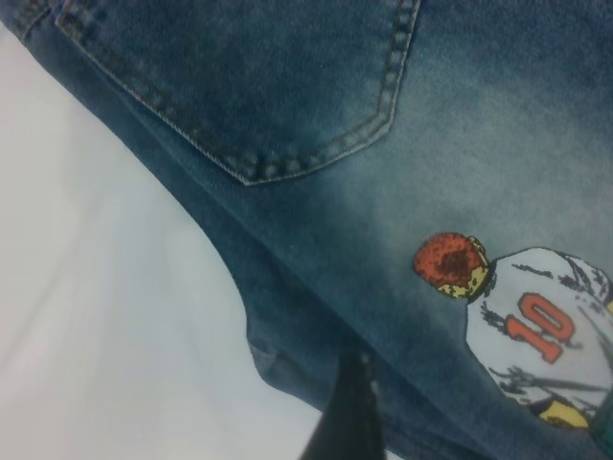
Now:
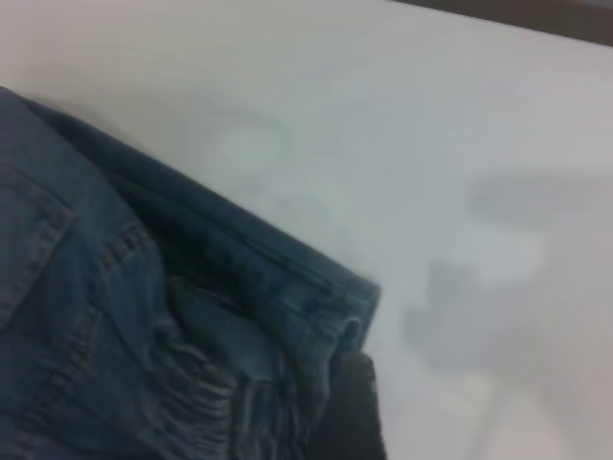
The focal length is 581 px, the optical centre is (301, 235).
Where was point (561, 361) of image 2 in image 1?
out of view
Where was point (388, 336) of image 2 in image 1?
out of view
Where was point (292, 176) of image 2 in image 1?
out of view
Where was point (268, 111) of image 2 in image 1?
out of view
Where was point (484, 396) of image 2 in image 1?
out of view
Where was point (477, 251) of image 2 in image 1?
out of view
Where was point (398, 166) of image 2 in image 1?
out of view
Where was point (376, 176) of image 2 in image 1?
out of view
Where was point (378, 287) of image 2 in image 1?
out of view
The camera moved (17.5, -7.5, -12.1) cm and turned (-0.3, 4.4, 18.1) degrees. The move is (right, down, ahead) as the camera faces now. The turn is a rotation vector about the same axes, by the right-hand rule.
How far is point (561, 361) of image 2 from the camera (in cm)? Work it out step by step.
In image 1: out of view, so can't triangulate
Estimated depth ≈ 31.6 cm
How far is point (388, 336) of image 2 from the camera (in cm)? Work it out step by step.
In image 1: out of view, so can't triangulate
Estimated depth ≈ 33.4 cm
